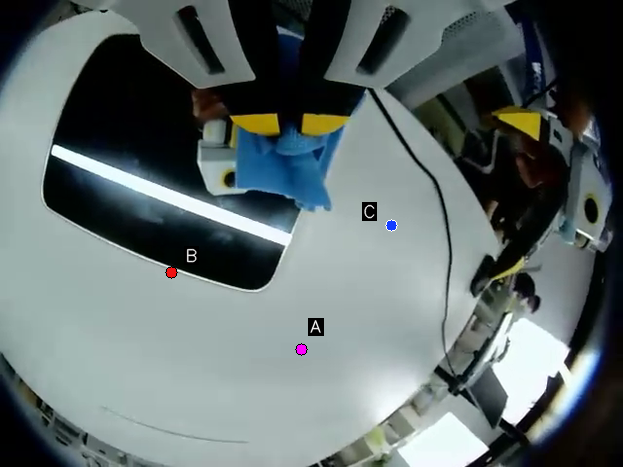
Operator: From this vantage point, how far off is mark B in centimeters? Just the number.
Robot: 12.9
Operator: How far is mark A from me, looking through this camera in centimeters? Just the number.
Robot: 18.6
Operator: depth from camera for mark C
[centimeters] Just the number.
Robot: 18.3
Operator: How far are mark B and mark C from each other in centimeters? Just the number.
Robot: 19.4
